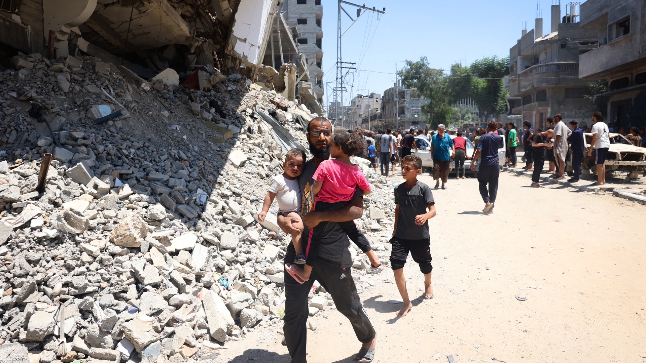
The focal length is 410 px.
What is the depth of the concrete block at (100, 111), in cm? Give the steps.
Endpoints: (86, 115), (110, 107)
Physical size ~ 36.7 cm
Apparent size = sqrt((110 - 86)**2 + (115 - 107)**2) = 25 px
Distance = focal length * physical size / apparent size = 410 * 36.7 / 25 = 601.9 cm
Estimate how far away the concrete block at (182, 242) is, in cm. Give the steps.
Endpoints: (171, 245), (197, 238)
Physical size ~ 28.0 cm
Apparent size = sqrt((197 - 171)**2 + (245 - 238)**2) = 27 px
Distance = focal length * physical size / apparent size = 410 * 28.0 / 27 = 425.2 cm
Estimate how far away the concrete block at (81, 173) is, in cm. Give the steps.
Endpoints: (70, 167), (87, 184)
Physical size ~ 26.4 cm
Apparent size = sqrt((87 - 70)**2 + (184 - 167)**2) = 24 px
Distance = focal length * physical size / apparent size = 410 * 26.4 / 24 = 451.0 cm
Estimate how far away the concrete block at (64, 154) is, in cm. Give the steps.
Endpoints: (53, 151), (72, 158)
Physical size ~ 23.4 cm
Apparent size = sqrt((72 - 53)**2 + (158 - 151)**2) = 20 px
Distance = focal length * physical size / apparent size = 410 * 23.4 / 20 = 479.7 cm
